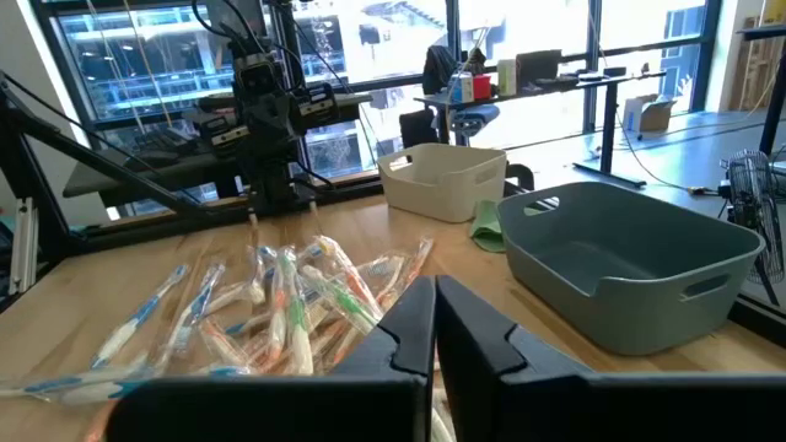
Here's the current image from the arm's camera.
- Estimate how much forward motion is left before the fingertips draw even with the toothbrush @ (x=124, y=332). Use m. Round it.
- 0.25 metres.
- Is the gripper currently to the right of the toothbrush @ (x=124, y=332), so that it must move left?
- Yes.
